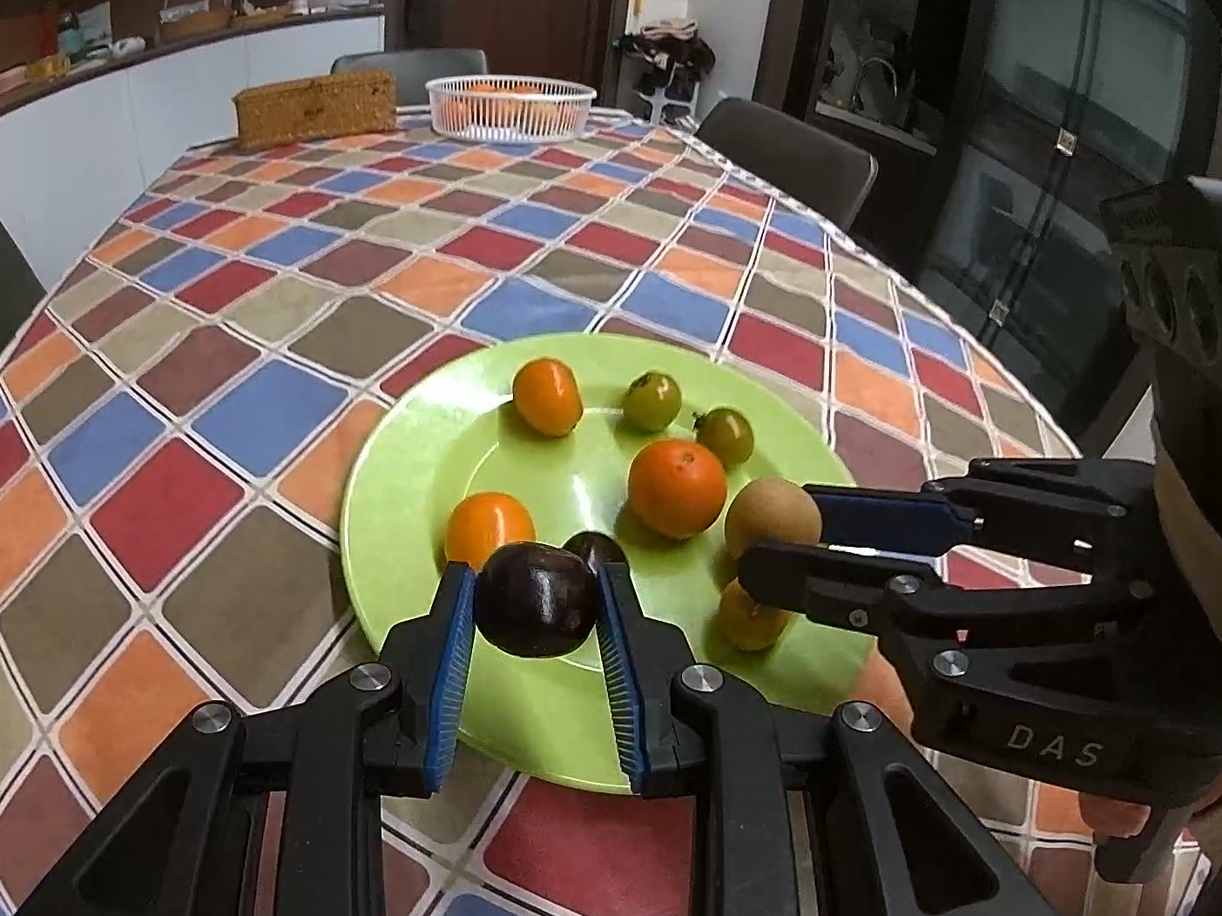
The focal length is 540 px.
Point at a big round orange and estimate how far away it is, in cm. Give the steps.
Location: (678, 488)
Endpoints: (655, 530), (698, 444)
Size in the image = sqrt((698 - 655)**2 + (530 - 444)**2) = 96 px
True size ~ 3.7 cm
Distance from the camera = focal length * true size / size in the image = 540 * 3.7 / 96 = 20.8 cm
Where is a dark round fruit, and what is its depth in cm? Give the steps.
Location: (538, 595)
Endpoints: (537, 543), (537, 656)
Size in the image = 656 - 543 = 113 px
True size ~ 2.5 cm
Distance from the camera = focal length * true size / size in the image = 540 * 2.5 / 113 = 11.9 cm
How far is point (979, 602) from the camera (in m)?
0.077
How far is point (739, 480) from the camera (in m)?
0.236
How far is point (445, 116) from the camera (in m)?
0.674
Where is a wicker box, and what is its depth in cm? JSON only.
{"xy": [359, 99], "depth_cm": 66.2}
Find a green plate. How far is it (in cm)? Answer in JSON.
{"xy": [451, 437], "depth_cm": 22.9}
